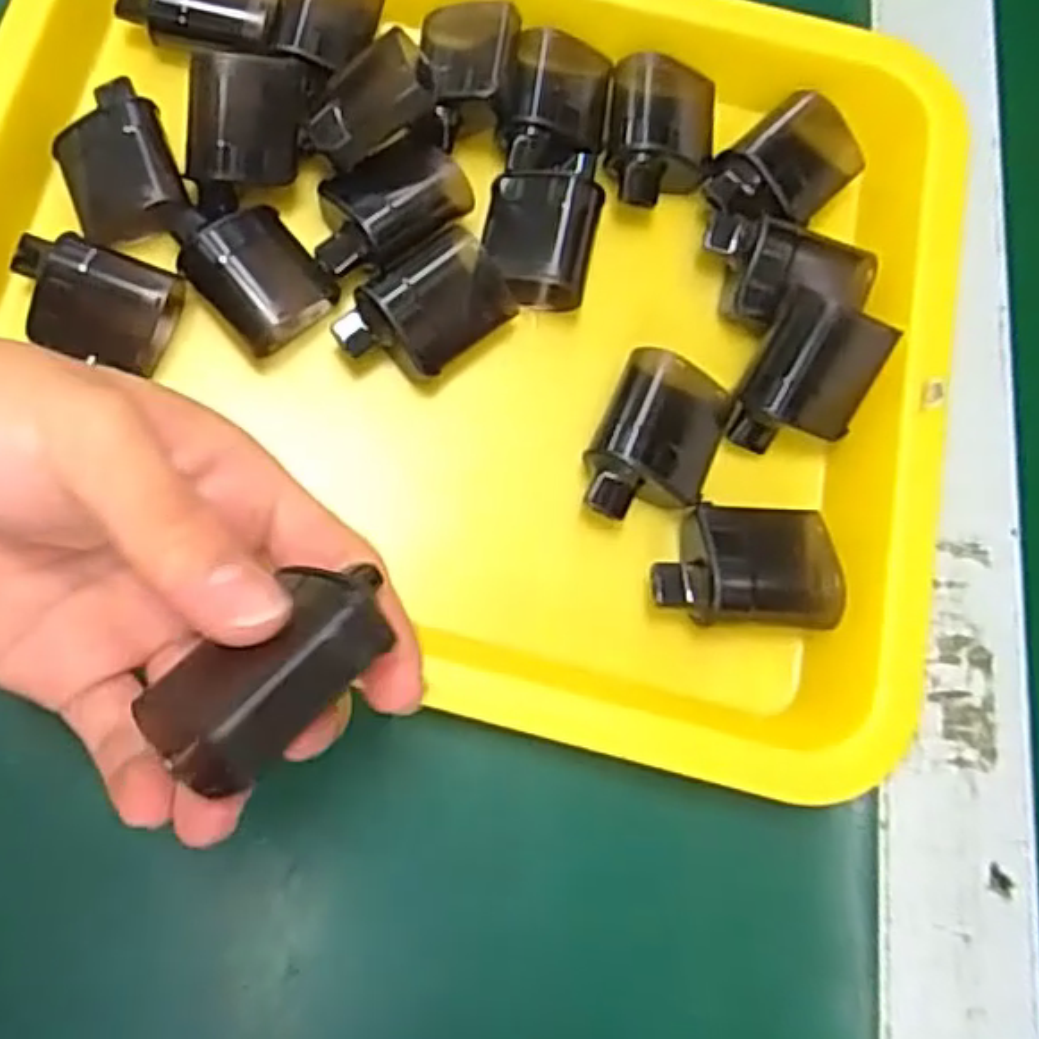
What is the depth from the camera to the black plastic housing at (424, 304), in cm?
33.6
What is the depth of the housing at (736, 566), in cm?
31.9
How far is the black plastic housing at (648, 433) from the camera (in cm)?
32.9
